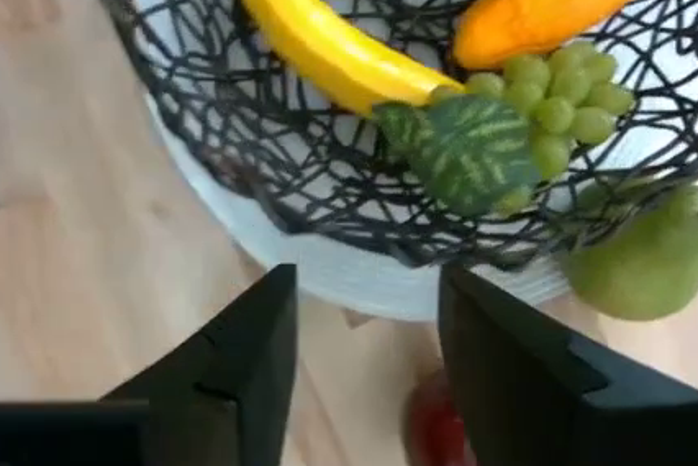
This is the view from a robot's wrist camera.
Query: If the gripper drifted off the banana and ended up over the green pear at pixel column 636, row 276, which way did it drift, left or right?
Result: Right.
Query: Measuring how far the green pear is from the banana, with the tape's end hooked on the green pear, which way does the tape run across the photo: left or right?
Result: Left.
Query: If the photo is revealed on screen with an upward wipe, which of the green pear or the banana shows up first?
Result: The green pear.
